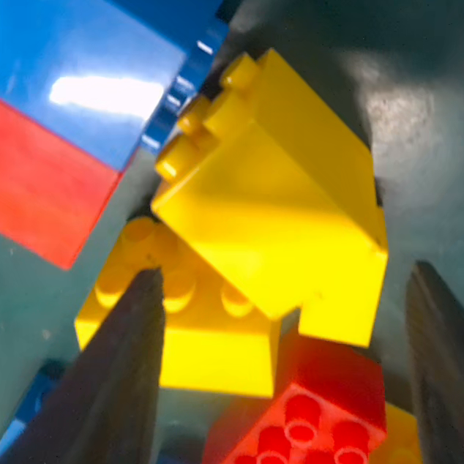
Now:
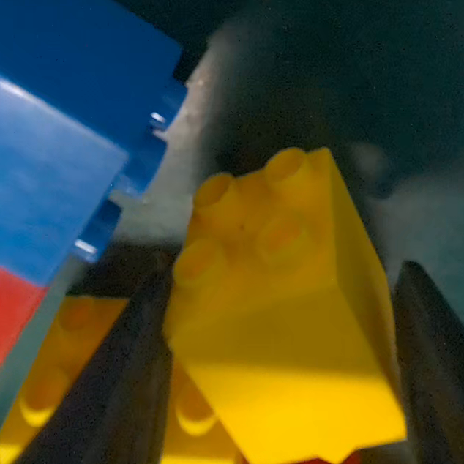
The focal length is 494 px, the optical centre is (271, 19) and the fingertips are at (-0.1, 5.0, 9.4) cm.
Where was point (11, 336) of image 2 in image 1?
[91, 218]
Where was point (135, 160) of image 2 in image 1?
[188, 64]
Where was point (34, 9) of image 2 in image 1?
out of view
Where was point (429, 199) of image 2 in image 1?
[435, 129]
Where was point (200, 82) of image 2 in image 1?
[238, 22]
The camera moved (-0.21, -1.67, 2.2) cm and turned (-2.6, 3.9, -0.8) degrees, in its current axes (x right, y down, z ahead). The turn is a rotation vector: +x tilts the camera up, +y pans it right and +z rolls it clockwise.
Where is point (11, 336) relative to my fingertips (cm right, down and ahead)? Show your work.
Match in image 1: (91, 218)
Lens distortion: small
Without the rotation = (91, 218) rotated by (2.6, -3.9, 0.8) degrees = (53, 195)
Shift in y = 195 - 336 = -141 px
Pixels from centre = 195 - 19 = 176 px
Depth = (focal length * move down - pixels from centre * move ahead) / shift = (494 * (-1.67) - 176 * 2.2) / (-141) = (-824.98 - 387.2) / (-141) = -1212.18 / (-141) = 8.6 cm
Right of the camera ~ -4.5 cm
Down from the camera ~ 5.2 cm
Offset = (right, down, depth) - fingertips = (-4.5, 5.2, 8.6) - (-0.1, 5.0, 9.4) = (-4.4, 0.2, -0.8) cm
Would the fingertips close on that exact spot? maybe
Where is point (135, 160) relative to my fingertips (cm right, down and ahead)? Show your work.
Match in image 1: (188, 64)
Lens distortion: small
Without the rotation = (188, 64) rotated by (2.6, -3.9, 0.8) degrees = (153, 41)
Shift in y = 41 - 160 = -119 px
Pixels from centre = 41 - 19 = 22 px
Depth = (focal length * move down - pixels from centre * move ahead) / shift = (494 * (-1.67) - 22 * 2.2) / (-119) = (-824.98 - 48.4) / (-119) = -873.38 / (-119) = 7.3 cm
Right of the camera = (x - centre x) * depth / focal length = (135 - 271) * 7.3 / 494 = -2.0 cm
Down from the camera = (y - centre y) * depth / focal length = (160 - 19) * 7.3 / 494 = 2.1 cm
Offset = (right, down, depth) - fingertips = (-2.0, 2.1, 7.3) - (-0.1, 5.0, 9.4) = (-1.9, -2.9, -2.1) cm
Would the fingertips close on that exact spot? no
